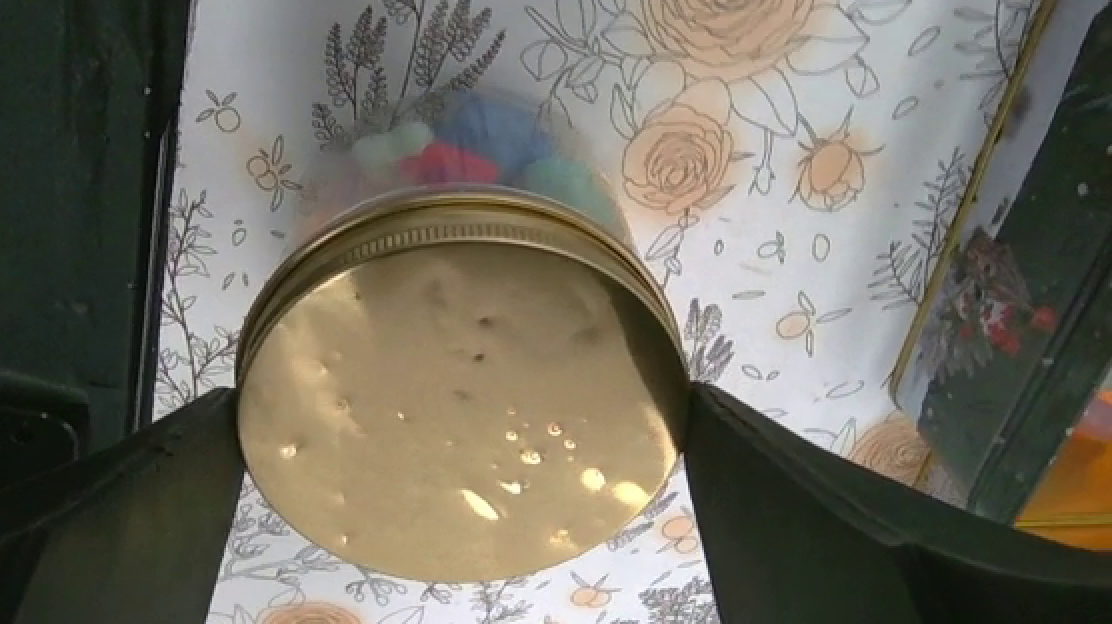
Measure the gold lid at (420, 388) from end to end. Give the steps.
Physical span ≈ 7.7 cm
Edges: (239, 388), (685, 388)
Span in the image = 685 - 239 = 446 px
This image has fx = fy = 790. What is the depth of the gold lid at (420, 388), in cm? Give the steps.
Distance = focal length * physical span / span in the image = 790 * 7.7 / 446 = 13.6 cm
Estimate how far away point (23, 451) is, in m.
0.229
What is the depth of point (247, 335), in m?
0.135
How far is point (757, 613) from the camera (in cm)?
11.1
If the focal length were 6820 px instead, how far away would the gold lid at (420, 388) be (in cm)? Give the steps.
Distance = focal length * physical span / span in the image = 6820 * 7.7 / 446 = 117.7 cm
